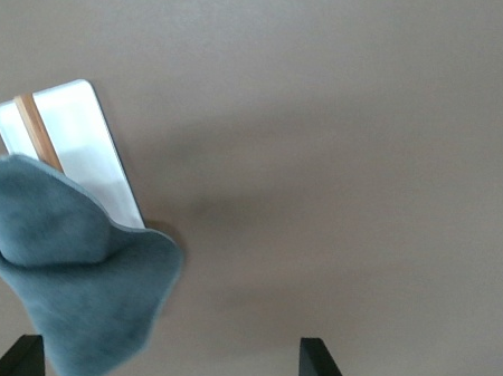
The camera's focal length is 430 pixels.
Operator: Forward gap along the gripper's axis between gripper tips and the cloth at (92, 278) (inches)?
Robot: 7.4 in
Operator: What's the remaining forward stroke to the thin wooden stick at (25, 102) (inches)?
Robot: 7.1 in
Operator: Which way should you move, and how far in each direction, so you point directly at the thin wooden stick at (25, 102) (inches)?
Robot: left: 5.0 in, up: 4.3 in
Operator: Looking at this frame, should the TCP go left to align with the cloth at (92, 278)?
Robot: yes
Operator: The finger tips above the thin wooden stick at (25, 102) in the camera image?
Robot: no
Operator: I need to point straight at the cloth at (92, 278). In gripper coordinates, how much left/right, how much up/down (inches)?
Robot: left: 3.1 in, down: 1.3 in
